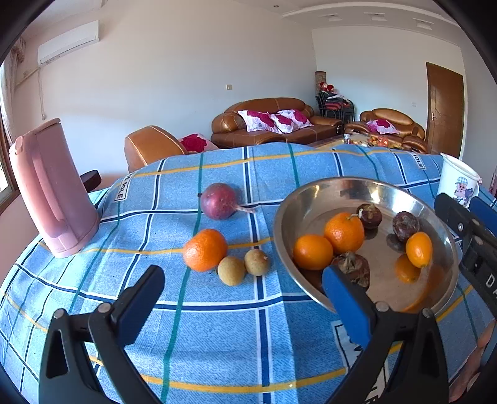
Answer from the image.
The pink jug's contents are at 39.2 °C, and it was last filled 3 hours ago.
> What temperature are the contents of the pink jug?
The contents of the pink jug are at 39.2 °C.
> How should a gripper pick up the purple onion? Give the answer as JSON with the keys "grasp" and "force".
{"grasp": "close the jaws around the sides of the round body, not the thin stem", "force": "gentle but firm enough to stop it rolling"}
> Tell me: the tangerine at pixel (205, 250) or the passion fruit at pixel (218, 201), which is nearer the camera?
That's the tangerine.
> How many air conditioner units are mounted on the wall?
There is one air conditioner unit on the wall.
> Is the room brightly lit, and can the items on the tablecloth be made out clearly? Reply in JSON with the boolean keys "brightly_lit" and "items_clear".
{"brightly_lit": true, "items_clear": true}
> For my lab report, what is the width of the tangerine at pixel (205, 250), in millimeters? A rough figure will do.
Maybe 48 millimetres.
